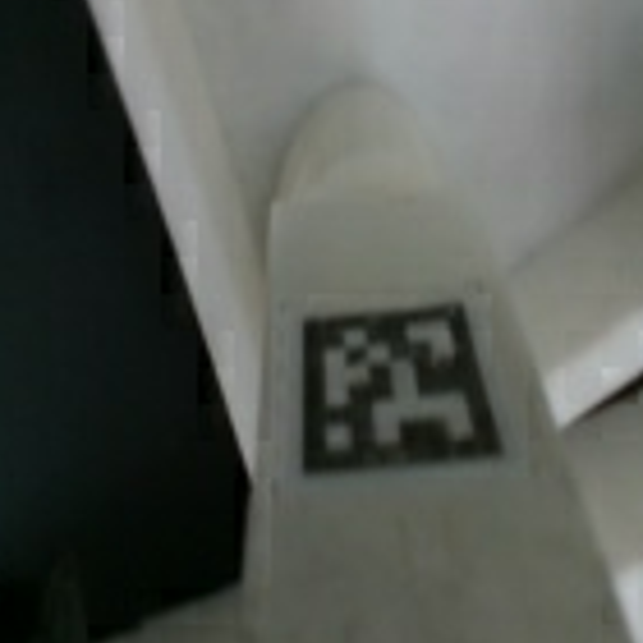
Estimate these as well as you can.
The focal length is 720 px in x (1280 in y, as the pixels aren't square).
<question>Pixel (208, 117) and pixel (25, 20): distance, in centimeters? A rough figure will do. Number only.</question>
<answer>3</answer>
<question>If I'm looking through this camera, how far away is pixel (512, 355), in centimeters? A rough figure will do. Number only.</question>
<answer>9</answer>
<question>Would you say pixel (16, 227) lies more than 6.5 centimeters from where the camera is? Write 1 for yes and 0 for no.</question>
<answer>1</answer>
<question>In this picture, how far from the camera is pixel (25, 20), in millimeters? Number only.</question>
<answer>132</answer>
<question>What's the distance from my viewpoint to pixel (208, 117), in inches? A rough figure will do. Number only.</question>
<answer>5</answer>
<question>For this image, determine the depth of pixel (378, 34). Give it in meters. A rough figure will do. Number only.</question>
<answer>0.13</answer>
